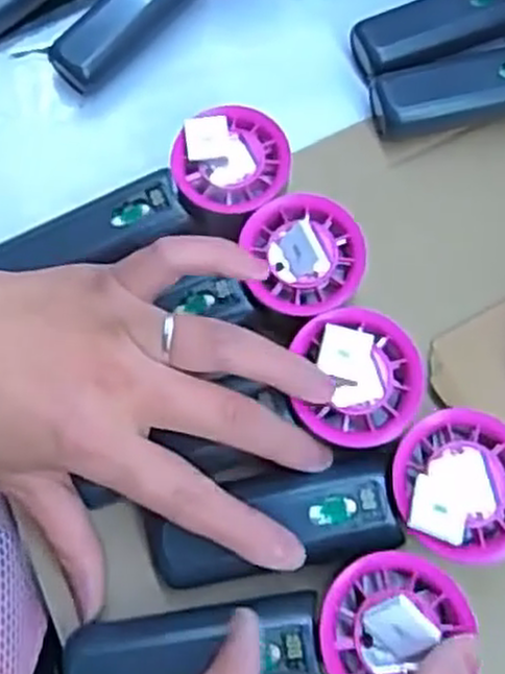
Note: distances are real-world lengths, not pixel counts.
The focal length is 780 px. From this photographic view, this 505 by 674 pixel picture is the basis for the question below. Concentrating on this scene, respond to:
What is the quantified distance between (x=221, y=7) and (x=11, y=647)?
0.36m

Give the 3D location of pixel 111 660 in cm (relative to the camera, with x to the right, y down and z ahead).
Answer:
(-5.6, 12.1, 33.4)

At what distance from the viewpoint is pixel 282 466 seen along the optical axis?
341mm

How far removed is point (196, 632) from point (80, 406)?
10.4 cm

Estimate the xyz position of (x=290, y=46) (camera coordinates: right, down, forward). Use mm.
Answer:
(23, -173, 441)

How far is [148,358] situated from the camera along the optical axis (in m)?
0.31

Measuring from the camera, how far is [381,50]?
1.358 feet

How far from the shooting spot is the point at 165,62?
42.9 centimetres

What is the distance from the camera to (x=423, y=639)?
311mm

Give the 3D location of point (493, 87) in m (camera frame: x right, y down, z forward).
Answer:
(0.128, -0.133, 0.404)

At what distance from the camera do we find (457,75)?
0.41 m

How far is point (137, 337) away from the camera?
31.1cm

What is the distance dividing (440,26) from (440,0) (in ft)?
0.06

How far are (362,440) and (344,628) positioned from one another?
0.07m

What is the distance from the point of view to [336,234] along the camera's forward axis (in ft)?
1.19

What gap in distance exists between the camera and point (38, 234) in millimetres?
372

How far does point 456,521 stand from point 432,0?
27.6cm
